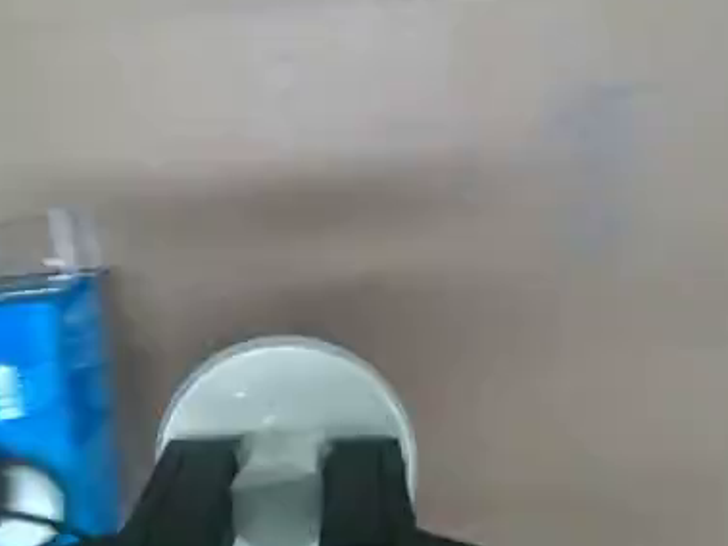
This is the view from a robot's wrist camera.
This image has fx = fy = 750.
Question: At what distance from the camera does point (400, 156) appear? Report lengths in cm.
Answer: 34.1 cm.

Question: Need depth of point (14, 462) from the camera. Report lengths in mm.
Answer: 268 mm.

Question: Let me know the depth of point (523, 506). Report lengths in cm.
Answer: 38.1 cm.

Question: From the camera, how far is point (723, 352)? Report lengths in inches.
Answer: 14.6 in.

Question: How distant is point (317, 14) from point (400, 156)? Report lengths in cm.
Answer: 7.4 cm.

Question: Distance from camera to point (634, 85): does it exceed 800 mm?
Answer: No.

